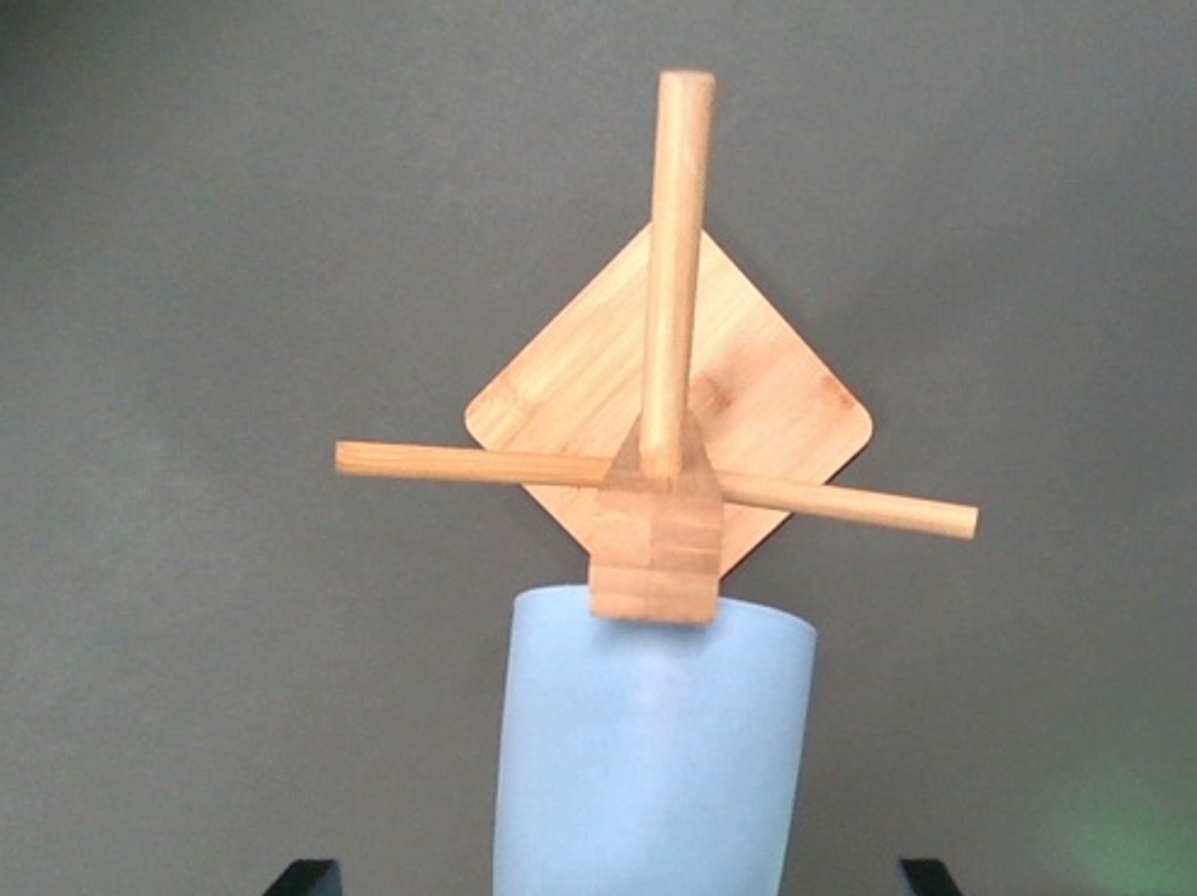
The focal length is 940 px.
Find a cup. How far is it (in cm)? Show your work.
Pixel: (651, 734)
Edge pixels: (495, 827), (782, 859)
Size in pixels = √((782 - 495)² + (859 - 827)²) = 289 px
True size ≈ 6.7 cm
Distance from the camera = focal length · true size / size in pixels = 940 · 6.7 / 289 = 21.8 cm
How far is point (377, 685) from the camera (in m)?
0.540
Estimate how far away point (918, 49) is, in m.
0.470
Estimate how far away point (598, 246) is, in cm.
49.0
